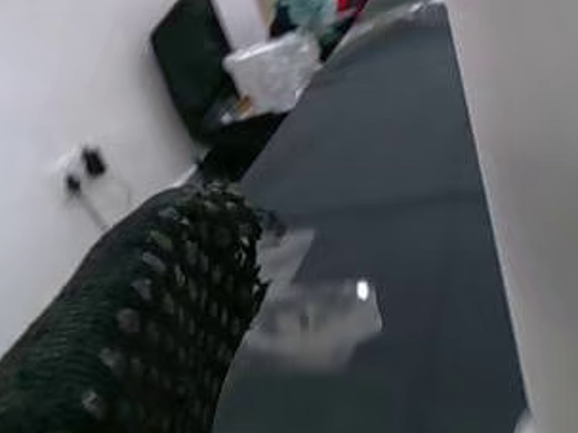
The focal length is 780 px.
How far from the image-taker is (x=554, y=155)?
0.095 meters

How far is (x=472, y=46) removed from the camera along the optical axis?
0.321 ft

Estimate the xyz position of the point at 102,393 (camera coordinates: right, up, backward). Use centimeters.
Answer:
(-1.5, -1.4, -6.7)

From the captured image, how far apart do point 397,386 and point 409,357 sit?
0.014m

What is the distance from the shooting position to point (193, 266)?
87 mm

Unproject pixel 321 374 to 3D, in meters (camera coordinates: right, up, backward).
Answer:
(0.012, -0.056, -0.276)

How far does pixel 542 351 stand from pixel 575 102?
4.1cm

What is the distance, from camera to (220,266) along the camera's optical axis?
93 mm

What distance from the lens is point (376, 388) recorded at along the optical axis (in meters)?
0.259

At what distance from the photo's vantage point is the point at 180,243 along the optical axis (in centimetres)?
8.5

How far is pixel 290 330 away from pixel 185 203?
216 millimetres

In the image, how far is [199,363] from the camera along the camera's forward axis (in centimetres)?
8.5

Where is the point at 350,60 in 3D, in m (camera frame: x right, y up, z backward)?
(0.047, 0.119, -0.576)

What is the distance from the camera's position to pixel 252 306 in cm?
10.3

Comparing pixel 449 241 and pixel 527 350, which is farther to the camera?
pixel 449 241

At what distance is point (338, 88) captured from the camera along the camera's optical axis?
1.743 feet

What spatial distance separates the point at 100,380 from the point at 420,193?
1.011 feet

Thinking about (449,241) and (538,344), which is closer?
(538,344)
